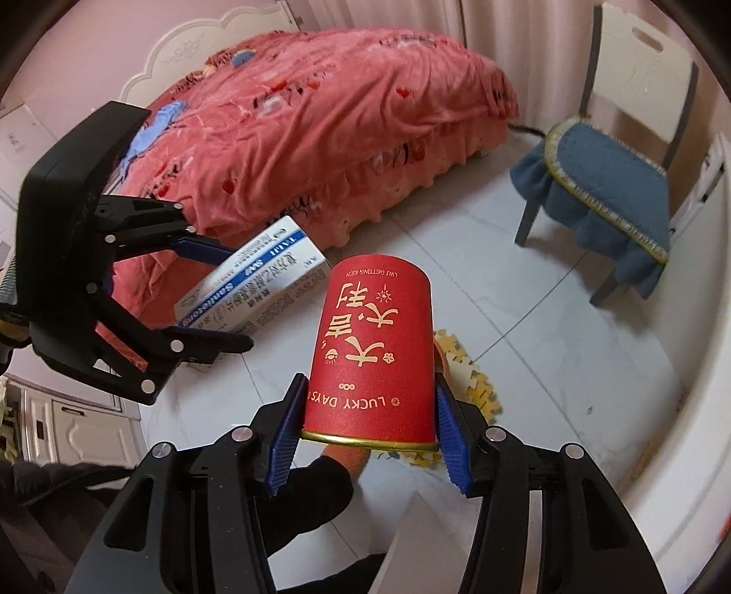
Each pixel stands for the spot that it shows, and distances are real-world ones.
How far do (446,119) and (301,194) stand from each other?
1.684 feet

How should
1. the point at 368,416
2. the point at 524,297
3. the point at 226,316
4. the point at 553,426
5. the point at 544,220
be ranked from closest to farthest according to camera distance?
the point at 368,416, the point at 226,316, the point at 553,426, the point at 524,297, the point at 544,220

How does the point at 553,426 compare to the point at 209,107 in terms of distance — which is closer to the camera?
the point at 553,426

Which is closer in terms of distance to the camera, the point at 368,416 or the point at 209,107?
the point at 368,416

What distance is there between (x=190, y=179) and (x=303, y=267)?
27.16 inches

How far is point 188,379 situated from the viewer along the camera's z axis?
3.378 ft

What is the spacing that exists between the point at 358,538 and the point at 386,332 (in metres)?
0.898

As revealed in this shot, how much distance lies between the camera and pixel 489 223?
95.2 cm

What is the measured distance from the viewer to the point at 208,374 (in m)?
1.012

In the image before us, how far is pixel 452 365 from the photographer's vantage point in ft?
2.447

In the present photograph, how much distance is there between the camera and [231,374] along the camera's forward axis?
3.230 ft

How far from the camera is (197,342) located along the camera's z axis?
0.128 m

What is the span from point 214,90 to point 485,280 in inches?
70.75

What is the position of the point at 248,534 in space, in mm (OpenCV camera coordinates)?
(-23, 45, 40)

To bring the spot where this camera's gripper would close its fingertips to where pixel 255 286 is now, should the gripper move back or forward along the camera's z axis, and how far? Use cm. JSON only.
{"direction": "forward", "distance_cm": 3.3}

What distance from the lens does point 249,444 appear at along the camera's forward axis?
0.226 feet

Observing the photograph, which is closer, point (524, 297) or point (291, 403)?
point (291, 403)

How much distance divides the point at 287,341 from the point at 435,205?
762 millimetres

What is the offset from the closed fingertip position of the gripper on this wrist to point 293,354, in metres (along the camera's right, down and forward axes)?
(-0.247, 0.120, 0.825)

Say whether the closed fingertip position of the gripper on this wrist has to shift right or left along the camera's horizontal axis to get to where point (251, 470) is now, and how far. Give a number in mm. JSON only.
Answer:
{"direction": "left", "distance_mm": 31}

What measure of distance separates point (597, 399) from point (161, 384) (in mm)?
1021

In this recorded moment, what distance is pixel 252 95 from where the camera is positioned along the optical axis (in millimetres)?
726

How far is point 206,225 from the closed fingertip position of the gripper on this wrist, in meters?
0.658

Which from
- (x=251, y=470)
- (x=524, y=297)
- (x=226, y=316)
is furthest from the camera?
(x=524, y=297)

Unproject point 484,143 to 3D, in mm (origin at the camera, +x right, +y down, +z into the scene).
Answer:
(495, -685, 935)

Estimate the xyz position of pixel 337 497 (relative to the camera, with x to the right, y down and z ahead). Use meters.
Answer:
(-0.066, 0.467, 0.589)

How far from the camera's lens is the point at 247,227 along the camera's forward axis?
68.0 centimetres
